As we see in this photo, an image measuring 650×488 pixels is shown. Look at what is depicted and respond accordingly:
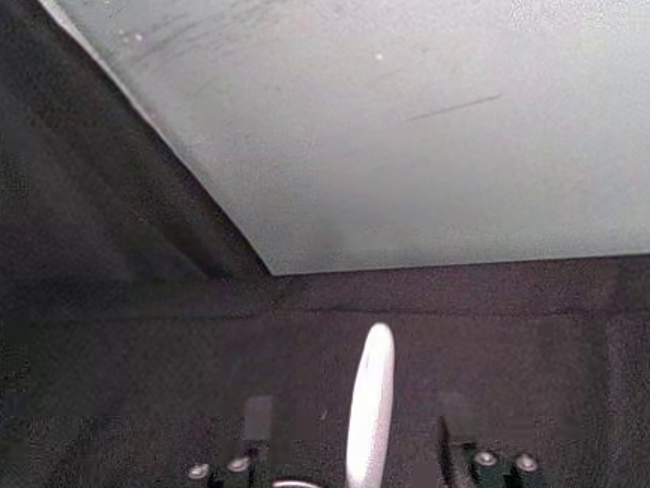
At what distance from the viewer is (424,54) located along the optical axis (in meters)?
0.644

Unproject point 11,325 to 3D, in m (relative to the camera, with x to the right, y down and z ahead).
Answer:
(-0.412, 0.106, 0.774)

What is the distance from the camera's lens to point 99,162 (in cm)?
89.8

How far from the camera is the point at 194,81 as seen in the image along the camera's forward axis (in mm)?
815

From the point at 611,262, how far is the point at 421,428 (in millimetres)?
145

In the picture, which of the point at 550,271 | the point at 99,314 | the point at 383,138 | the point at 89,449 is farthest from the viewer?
the point at 383,138

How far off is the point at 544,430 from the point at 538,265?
0.106 metres

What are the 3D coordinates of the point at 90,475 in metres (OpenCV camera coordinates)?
(-0.181, 0.179, 0.466)

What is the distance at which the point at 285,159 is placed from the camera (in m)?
0.860

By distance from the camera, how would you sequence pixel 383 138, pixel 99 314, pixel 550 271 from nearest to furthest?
pixel 550 271 < pixel 99 314 < pixel 383 138

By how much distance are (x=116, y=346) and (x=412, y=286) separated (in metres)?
0.321

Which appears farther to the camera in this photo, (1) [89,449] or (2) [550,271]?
(1) [89,449]

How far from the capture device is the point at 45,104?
2.747 feet

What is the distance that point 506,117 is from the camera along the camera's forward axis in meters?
0.667

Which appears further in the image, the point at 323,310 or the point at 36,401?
the point at 36,401

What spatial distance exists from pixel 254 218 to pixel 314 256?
12.0 cm

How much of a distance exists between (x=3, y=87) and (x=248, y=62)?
0.357 m

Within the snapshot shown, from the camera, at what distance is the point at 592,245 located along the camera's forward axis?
2.482ft

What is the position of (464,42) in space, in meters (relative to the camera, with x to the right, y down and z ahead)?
(0.148, -0.214, 0.616)

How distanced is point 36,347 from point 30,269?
25.2 cm

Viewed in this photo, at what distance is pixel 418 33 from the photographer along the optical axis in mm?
628

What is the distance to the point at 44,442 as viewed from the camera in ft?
1.747

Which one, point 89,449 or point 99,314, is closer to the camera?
point 89,449
